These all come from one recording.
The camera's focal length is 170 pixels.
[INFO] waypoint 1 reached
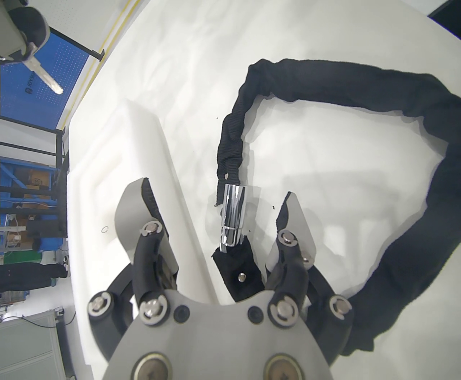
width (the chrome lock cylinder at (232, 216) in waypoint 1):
0.018 m
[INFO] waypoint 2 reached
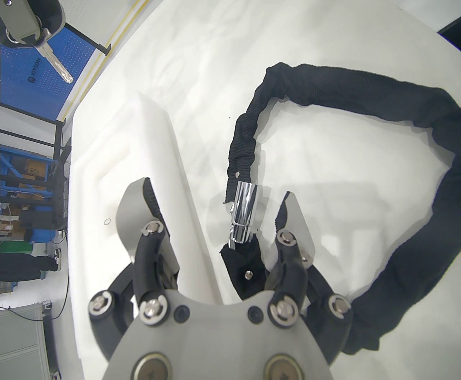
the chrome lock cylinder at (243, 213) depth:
0.137 m
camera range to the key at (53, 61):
0.133 m
